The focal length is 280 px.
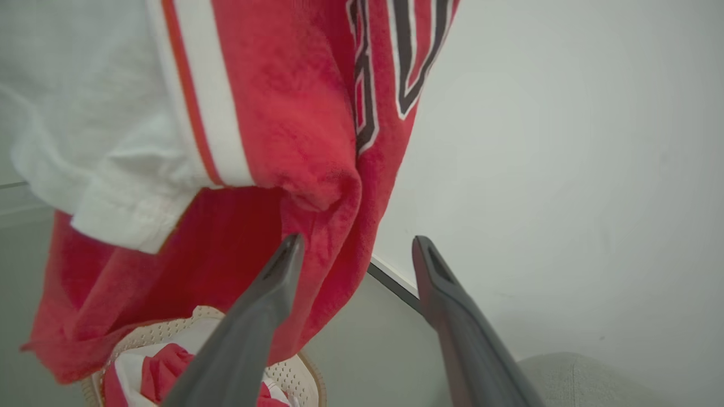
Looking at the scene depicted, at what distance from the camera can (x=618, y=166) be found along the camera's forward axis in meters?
0.463

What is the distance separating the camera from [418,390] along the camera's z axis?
61.3 cm

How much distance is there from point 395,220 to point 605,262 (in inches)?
18.04

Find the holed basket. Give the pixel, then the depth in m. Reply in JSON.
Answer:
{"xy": [314, 379], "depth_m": 0.410}

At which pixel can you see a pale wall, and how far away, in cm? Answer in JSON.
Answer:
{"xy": [565, 142], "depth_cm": 49.9}

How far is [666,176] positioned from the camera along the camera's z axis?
42.8cm

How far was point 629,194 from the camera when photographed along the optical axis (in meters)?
0.463

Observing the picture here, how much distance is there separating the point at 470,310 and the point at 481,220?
23.86 inches

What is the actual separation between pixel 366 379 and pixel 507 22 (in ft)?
2.523

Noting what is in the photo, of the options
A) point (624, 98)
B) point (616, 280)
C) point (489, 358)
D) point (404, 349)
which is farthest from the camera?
point (404, 349)

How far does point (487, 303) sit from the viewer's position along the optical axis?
0.669 meters

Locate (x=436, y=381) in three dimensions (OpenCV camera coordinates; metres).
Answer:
(0.176, 0.368, 0.641)

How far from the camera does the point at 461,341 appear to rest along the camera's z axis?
0.067m

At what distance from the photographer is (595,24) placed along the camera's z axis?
0.431 meters

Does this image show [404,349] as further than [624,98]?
Yes

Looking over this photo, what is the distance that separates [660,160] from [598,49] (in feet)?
0.692

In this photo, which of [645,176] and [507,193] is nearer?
[645,176]

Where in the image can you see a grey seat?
[587,379]

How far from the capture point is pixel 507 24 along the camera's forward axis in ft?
1.646

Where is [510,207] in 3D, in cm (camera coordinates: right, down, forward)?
(31.7, -3.8, 58.4)
